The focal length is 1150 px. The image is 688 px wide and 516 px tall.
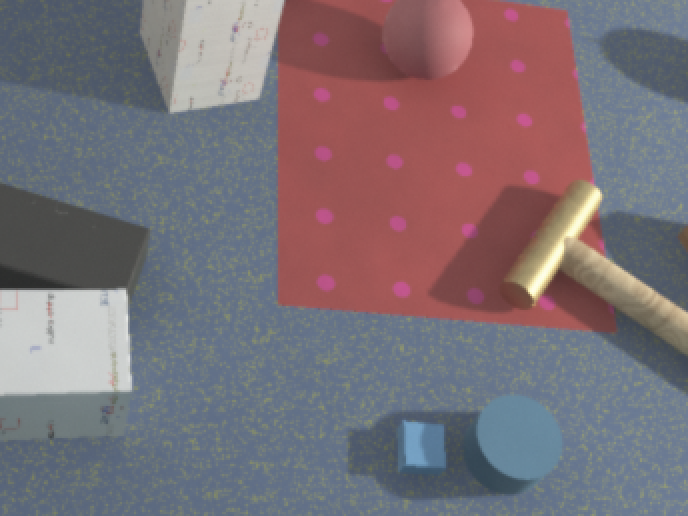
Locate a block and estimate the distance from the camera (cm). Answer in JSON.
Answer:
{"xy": [421, 449], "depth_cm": 70.5}

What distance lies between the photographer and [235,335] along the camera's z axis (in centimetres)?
73.3

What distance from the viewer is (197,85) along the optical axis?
0.790 metres

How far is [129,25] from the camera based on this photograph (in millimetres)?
839

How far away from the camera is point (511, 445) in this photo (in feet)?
2.311

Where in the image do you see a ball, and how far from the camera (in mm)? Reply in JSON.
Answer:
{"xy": [427, 33], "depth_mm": 823}
